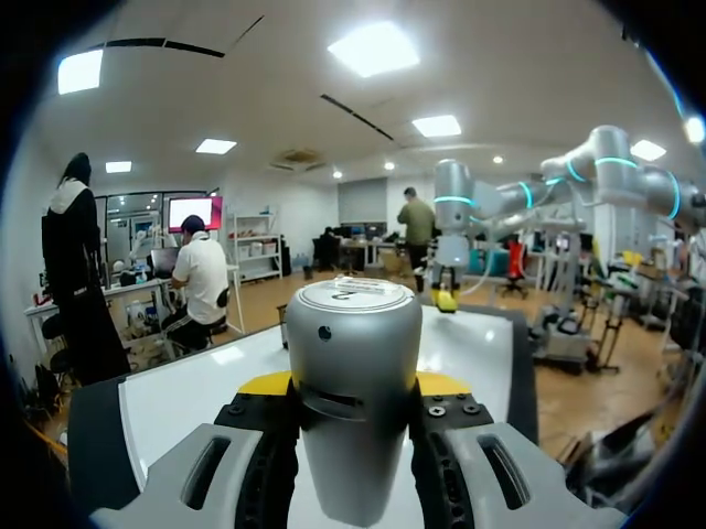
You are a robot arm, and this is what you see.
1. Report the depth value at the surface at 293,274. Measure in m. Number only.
5.48
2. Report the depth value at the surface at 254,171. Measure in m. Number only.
4.63
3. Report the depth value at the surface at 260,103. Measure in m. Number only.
2.06
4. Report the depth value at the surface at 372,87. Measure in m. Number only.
1.95
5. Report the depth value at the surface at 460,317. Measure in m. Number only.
0.68
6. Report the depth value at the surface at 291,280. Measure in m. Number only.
4.97
